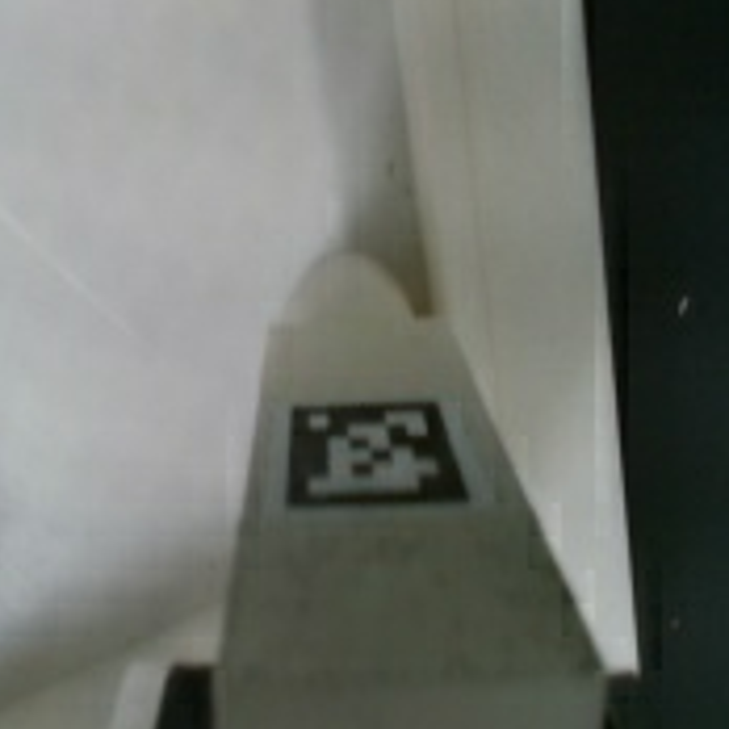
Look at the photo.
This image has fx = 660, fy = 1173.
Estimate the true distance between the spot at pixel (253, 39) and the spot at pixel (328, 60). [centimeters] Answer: About 1.5 centimeters.
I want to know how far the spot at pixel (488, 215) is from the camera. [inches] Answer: The camera is 4.5 inches from the spot at pixel (488, 215).
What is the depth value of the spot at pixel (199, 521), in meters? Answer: It's roughly 0.142 meters from the lens.
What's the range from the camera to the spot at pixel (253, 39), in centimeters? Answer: Looks like 13.0 centimeters.
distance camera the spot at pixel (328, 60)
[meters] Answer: It's 0.131 meters away.
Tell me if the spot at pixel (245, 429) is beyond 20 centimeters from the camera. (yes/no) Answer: no
